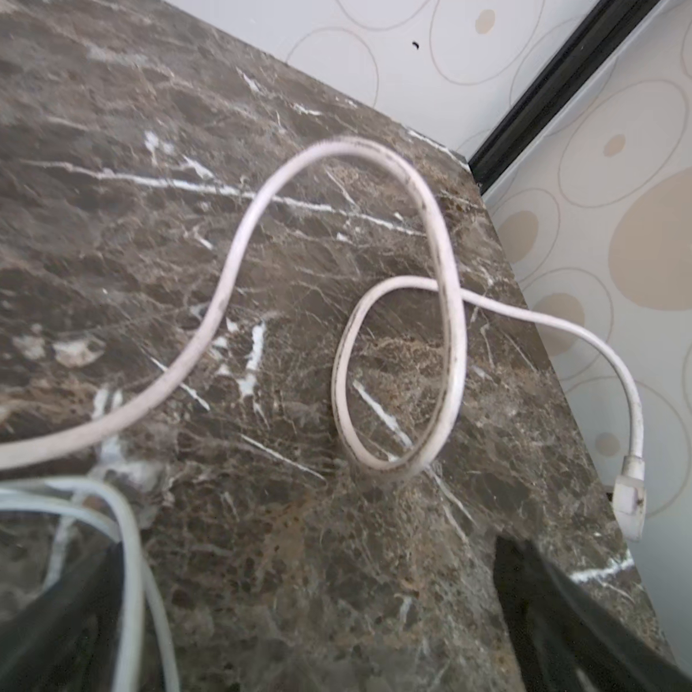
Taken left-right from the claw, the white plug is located two hundred millimetres to the right.
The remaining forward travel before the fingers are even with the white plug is one hundred eighteen millimetres.
